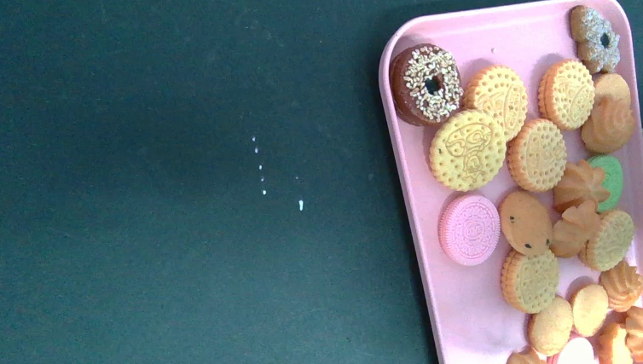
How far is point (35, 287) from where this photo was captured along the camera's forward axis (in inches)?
6.07

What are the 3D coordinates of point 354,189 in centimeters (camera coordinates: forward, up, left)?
(20.7, -0.4, -1.8)

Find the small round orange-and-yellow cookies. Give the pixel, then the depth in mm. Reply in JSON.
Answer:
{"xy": [468, 149], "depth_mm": 213}

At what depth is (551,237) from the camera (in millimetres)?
244

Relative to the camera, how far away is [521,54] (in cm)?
24.6

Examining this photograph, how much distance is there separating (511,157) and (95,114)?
235 millimetres

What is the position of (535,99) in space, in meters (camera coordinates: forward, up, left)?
(0.252, 0.057, -0.147)

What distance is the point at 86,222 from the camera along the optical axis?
6.31 inches

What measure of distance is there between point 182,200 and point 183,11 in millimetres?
87

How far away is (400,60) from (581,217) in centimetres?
17.2

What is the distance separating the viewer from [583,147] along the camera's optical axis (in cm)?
27.2

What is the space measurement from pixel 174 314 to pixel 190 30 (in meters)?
0.133

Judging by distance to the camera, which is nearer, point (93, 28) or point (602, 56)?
point (93, 28)

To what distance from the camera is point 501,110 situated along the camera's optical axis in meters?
0.226

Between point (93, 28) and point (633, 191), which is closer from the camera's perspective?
point (93, 28)

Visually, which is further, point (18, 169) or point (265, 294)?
point (265, 294)

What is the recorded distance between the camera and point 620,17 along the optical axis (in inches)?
10.47

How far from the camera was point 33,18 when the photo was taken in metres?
0.152
